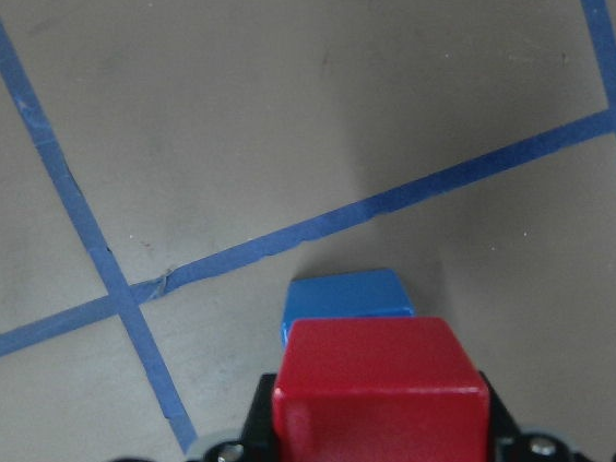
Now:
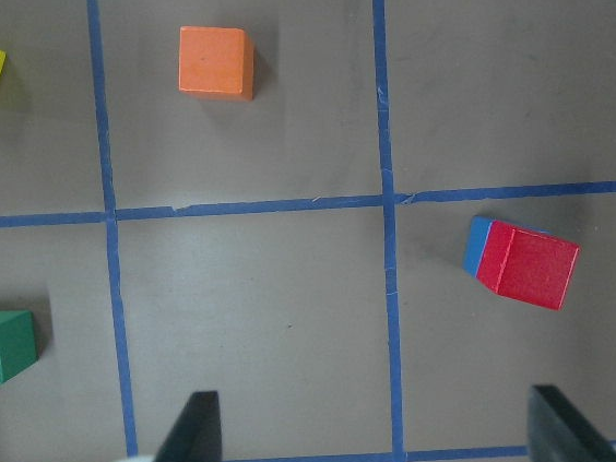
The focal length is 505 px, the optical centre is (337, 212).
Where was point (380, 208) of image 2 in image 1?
[114, 319]
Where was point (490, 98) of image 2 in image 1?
[241, 52]
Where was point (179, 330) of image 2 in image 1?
out of view
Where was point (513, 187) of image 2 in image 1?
[345, 207]
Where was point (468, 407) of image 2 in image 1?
out of view
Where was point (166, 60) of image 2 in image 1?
out of view
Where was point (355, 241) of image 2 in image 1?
[95, 389]
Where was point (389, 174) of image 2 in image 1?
[105, 254]
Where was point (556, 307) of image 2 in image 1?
out of view
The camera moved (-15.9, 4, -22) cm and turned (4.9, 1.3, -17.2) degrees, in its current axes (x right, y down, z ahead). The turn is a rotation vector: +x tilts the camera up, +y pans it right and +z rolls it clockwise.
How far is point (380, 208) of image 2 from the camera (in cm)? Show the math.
In image 1: (114, 319)
Lens distortion: small
Without the rotation = (114, 319) rotated by (-4.9, -1.3, 17.2) degrees = (68, 291)
Disparity in x = 68 - 380 = -312 px
Pixels from centre = 68 - 337 = -269 px
Depth = (focal length * move right - pixels from centre * move ahead) / disparity = (505 * (-15.9) - (-269) * (-22)) / (-312) = (-8029.5 - 5918) / (-312) = -13947.5 / (-312) = 44.7 cm
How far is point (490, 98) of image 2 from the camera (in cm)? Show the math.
In image 1: (241, 52)
Lens distortion: small
Without the rotation = (241, 52) rotated by (-4.9, -1.3, 17.2) degrees = (276, 75)
Disparity in x = 276 - 490 = -214 px
Pixels from centre = 276 - 337 = -61 px
Depth = (focal length * move right - pixels from centre * move ahead) / disparity = (505 * (-15.9) - (-61) * (-22)) / (-214) = (-8029.5 - 1342) / (-214) = -9371.5 / (-214) = 43.8 cm
